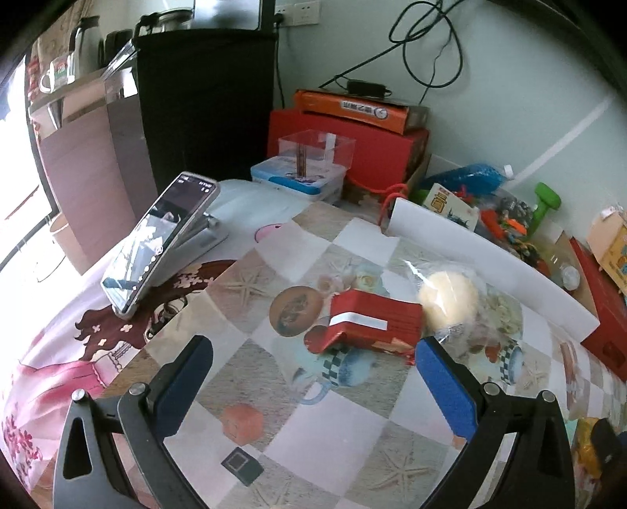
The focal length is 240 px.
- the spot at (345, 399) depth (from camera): 151 mm
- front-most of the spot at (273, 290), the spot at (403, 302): the spot at (403, 302)
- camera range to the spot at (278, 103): 575 mm
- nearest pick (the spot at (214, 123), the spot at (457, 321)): the spot at (457, 321)
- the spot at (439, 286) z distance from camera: 177 mm
